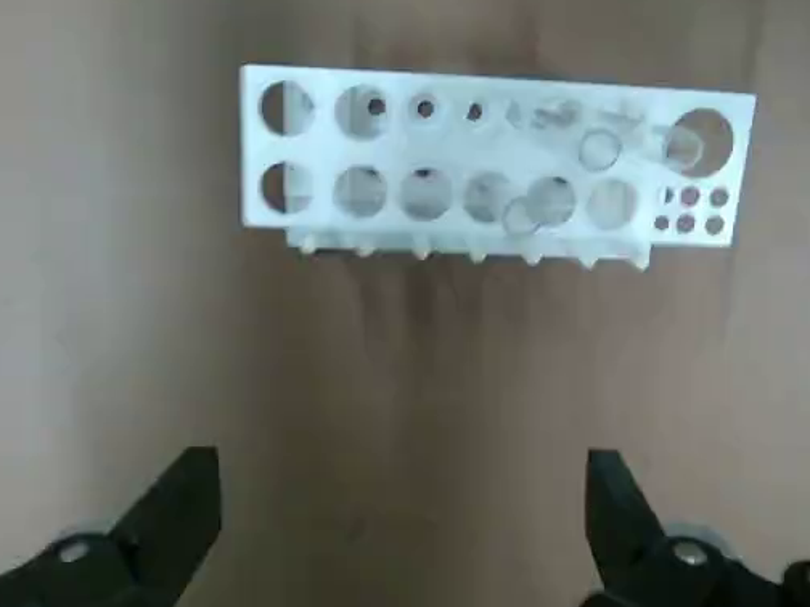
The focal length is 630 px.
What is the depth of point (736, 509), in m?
0.438
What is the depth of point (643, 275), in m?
0.391
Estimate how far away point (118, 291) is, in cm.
38.0
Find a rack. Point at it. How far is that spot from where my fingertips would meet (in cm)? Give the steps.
Where the fingertips would meet: at (407, 458), depth ≈ 15.6 cm
Rack: at (404, 167), depth ≈ 27.1 cm
Forward = object depth - fingertip depth = 27.1 - 15.6 = 11.5 cm
Right of the fingertips ≈ -0.7 cm
Down from the fingertips ≈ -8.9 cm
Distance = √(forward² + right² + down²) = √(11.5² + (-0.7)² + (-8.9)²) = 14.6 cm
